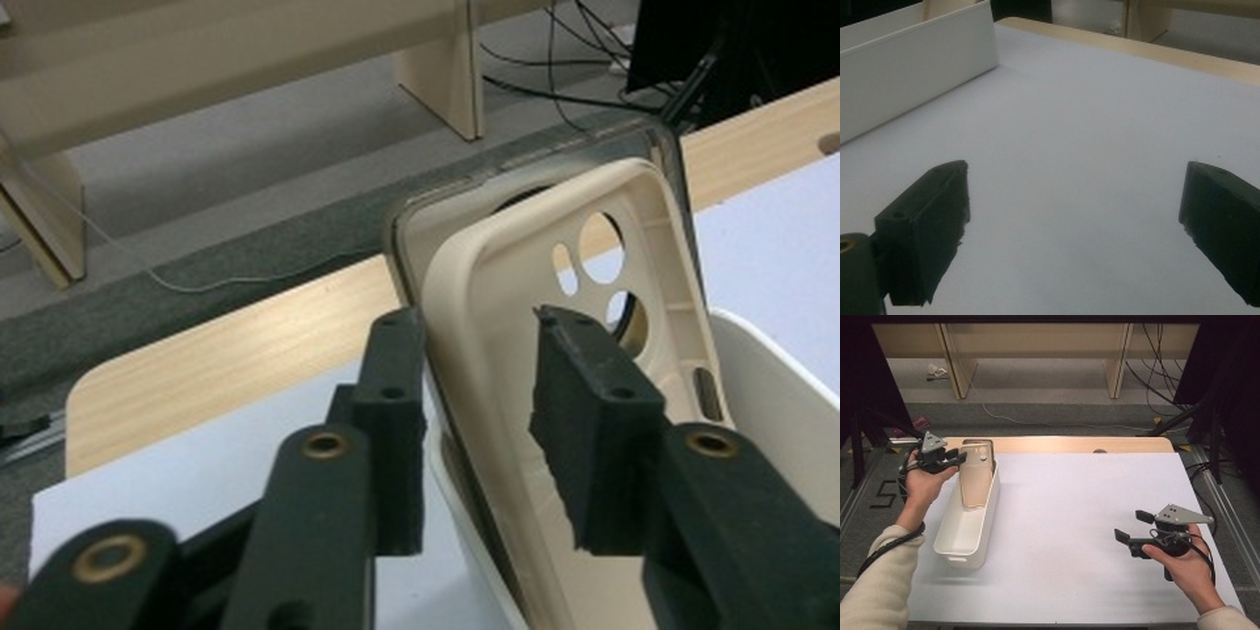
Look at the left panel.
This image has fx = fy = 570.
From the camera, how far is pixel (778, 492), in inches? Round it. I'd estimate 2 inches.
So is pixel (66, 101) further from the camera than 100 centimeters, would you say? Yes.
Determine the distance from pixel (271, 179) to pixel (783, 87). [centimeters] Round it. ~140 centimeters
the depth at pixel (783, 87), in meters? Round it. 1.28 meters from the camera.
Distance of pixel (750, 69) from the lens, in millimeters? It's 1292 millimeters away.
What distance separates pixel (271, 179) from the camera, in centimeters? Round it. Roughly 178 centimeters from the viewpoint.
